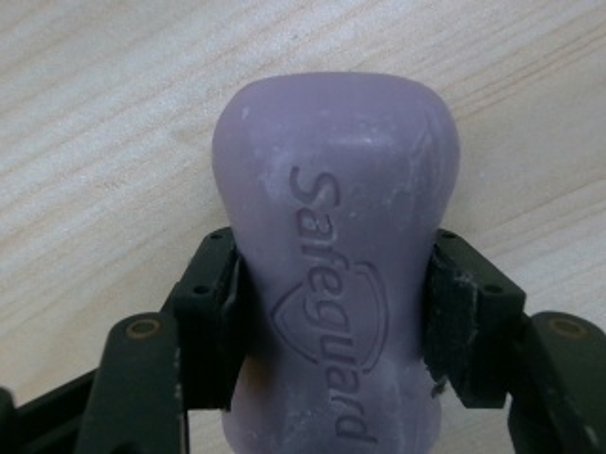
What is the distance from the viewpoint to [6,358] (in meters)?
0.12

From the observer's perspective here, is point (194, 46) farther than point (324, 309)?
Yes

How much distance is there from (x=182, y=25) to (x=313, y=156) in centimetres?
5.8

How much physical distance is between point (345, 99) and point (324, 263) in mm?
31

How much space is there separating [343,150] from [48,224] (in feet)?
0.28

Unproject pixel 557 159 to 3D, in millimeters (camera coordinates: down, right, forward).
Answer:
(-18, 66, 108)

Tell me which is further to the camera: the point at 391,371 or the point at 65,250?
the point at 65,250

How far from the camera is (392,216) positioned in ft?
0.25

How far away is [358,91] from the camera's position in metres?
0.08

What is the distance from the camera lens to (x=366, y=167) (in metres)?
0.07

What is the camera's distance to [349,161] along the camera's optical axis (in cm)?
7.2

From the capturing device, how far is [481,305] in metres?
0.07

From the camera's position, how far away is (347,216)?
75mm

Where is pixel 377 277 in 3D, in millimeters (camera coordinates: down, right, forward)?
(10, 14, 79)

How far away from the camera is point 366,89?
7.7 centimetres

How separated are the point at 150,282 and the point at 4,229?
0.138ft

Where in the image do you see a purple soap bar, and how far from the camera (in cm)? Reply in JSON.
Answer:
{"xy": [336, 246], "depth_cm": 7.7}
